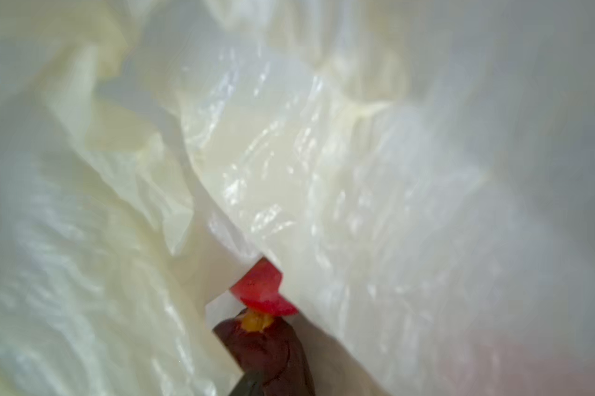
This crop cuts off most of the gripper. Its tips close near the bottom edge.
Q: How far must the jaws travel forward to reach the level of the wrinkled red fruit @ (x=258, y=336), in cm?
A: 5 centimeters.
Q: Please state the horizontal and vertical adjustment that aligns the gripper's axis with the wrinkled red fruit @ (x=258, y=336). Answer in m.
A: 0.04 meters left, 0.03 meters down.
